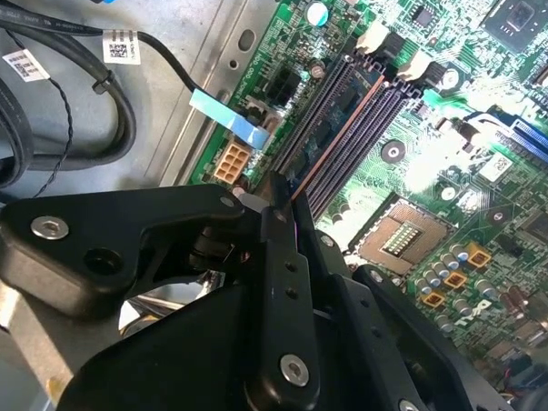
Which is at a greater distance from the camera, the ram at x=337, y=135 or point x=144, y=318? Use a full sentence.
When the ram at x=337, y=135 and point x=144, y=318 are compared by camera distance, the farther is point x=144, y=318.
